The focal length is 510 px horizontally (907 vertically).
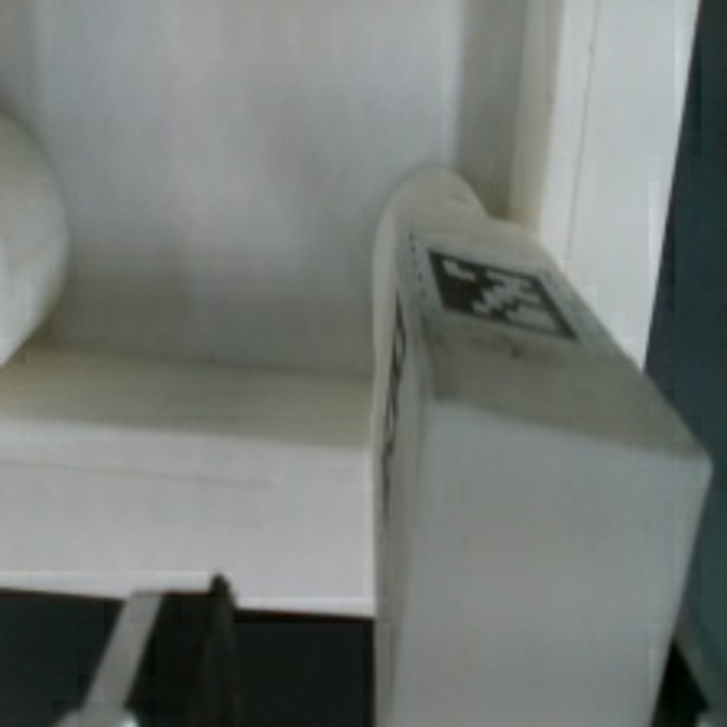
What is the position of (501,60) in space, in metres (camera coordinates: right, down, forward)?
(0.034, -0.043, 0.131)

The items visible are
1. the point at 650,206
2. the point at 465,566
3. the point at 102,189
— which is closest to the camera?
the point at 465,566

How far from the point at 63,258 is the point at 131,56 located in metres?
0.036

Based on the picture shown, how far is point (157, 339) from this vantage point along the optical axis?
0.143 meters

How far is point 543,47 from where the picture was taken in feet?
0.378

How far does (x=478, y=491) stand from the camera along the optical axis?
0.055 meters

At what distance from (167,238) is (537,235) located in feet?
0.311

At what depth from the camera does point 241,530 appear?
127 millimetres

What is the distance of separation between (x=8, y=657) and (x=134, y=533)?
79mm

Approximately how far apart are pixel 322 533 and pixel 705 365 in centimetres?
11.5

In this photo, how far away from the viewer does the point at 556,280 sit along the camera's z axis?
0.091 m

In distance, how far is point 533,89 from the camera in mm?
120

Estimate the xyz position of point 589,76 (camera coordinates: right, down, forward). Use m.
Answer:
(0.046, -0.033, 0.108)

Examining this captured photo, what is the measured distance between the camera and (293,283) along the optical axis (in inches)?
5.57

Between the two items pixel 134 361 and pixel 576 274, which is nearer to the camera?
pixel 576 274

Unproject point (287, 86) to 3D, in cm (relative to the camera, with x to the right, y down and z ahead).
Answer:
(-2.1, -3.9, 13.1)

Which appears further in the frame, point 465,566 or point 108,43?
point 108,43

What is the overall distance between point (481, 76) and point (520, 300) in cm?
6.3

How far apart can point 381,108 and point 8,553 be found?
112 millimetres

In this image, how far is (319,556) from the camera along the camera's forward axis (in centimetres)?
12.9

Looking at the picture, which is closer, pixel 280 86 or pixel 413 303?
pixel 413 303

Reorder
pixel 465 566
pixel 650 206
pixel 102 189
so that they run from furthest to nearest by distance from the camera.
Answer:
pixel 102 189 > pixel 650 206 > pixel 465 566

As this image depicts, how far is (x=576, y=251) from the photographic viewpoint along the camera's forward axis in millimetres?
115
